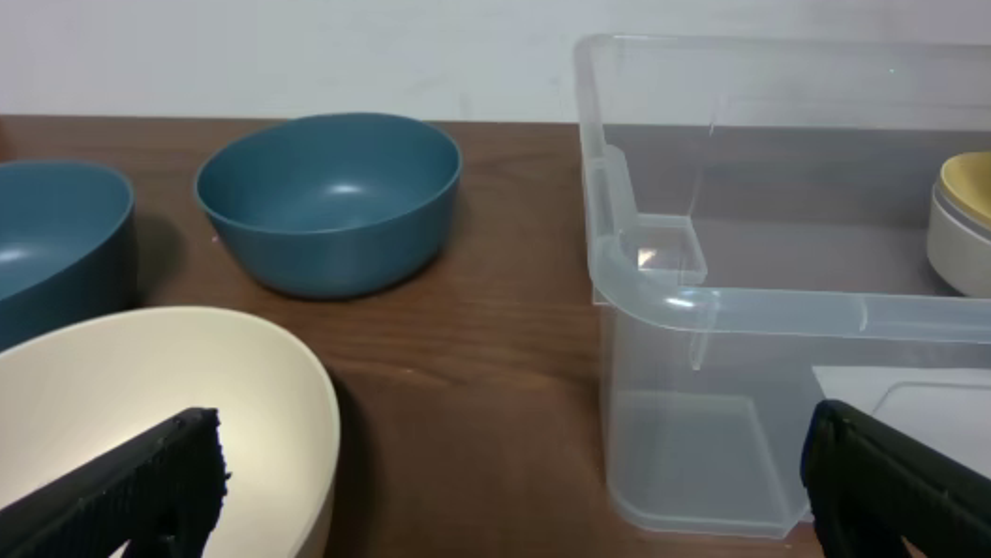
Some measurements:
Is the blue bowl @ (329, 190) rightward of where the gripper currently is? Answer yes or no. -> No
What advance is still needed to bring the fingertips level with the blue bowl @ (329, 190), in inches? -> For the fingertips to be even with the blue bowl @ (329, 190), the arm must advance 14.3 in.
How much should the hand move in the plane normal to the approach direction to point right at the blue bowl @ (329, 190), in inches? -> To center the blue bowl @ (329, 190) on the tool axis, the gripper moves 5.2 in to the left and 4.5 in down.
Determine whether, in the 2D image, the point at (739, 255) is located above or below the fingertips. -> The point at (739, 255) appears above the fingertips in the 2D image.
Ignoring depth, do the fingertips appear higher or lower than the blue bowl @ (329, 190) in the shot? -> The fingertips are lower in the shot.
